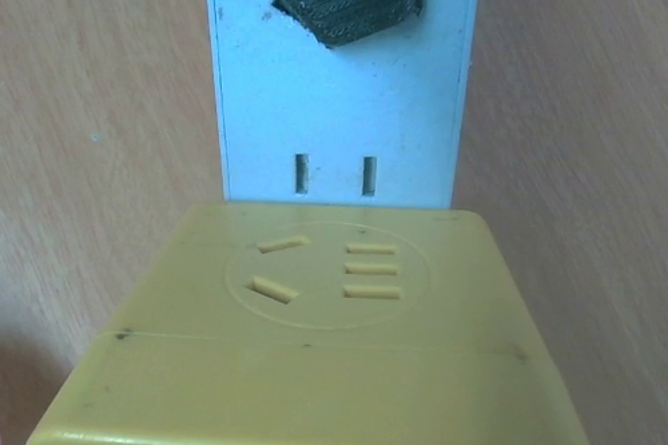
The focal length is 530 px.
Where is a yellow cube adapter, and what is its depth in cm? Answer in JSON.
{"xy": [325, 394], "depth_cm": 5.6}
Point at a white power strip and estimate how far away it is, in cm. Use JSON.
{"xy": [356, 122], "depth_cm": 9.3}
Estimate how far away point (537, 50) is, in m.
0.250
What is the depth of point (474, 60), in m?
0.245
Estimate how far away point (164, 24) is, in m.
0.227
